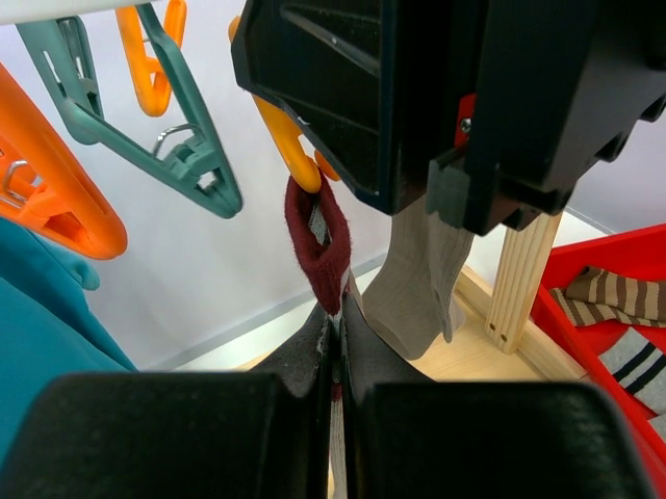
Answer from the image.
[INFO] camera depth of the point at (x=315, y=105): 3.7 inches
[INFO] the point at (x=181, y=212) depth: 19.5 inches
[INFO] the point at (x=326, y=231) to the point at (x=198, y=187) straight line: 1.7 inches
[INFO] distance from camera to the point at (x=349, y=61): 3.1 inches
